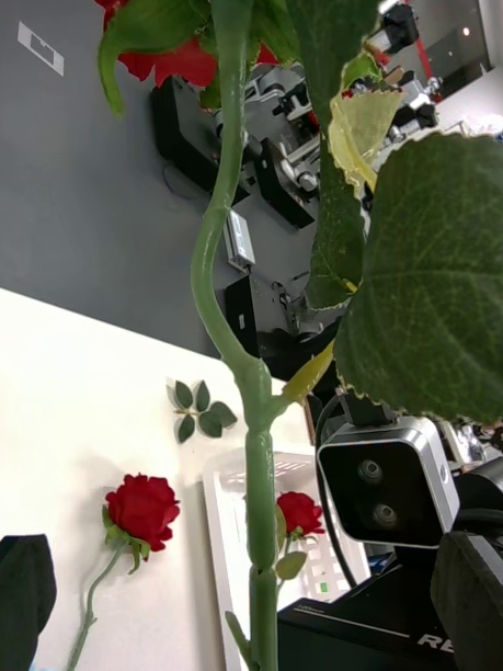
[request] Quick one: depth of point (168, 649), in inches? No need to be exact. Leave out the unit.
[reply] 19
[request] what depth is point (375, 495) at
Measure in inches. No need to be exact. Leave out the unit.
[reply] 6
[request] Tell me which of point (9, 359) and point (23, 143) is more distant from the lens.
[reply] point (23, 143)
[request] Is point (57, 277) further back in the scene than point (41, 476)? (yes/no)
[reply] yes
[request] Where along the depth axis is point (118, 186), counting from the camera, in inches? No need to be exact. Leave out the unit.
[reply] 79
